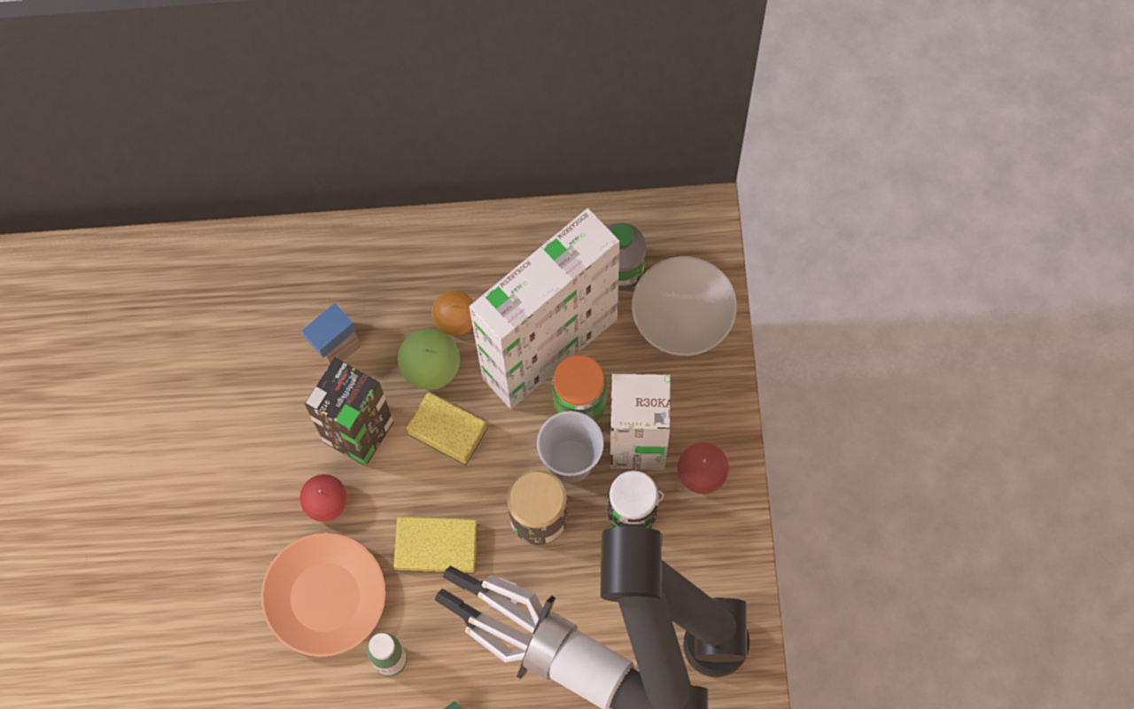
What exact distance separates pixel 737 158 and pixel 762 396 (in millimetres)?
812

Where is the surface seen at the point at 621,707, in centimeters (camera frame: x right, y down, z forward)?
(5.8, 37.3, 215.9)

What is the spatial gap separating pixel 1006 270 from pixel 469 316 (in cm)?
129.2

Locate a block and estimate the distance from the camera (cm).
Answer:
[329, 330], 263.4 cm

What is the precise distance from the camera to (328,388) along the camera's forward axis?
98.53 inches

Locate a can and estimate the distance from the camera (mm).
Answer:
(537, 507), 2532 mm

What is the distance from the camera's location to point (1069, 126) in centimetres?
367.7

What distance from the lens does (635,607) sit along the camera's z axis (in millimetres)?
2107

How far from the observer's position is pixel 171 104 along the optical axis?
8.250 feet

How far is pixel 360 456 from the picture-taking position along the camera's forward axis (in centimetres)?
261.9

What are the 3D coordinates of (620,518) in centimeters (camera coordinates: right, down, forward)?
(6.7, 20.5, 254.9)

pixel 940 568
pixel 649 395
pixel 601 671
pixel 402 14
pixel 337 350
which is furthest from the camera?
pixel 940 568

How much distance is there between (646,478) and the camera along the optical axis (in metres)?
2.544

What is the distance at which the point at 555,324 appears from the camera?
2518mm

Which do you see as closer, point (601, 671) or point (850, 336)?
point (601, 671)

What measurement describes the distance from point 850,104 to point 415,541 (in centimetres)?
146.9

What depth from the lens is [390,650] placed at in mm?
2481

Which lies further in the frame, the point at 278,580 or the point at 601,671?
the point at 278,580

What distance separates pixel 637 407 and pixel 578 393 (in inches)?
4.87
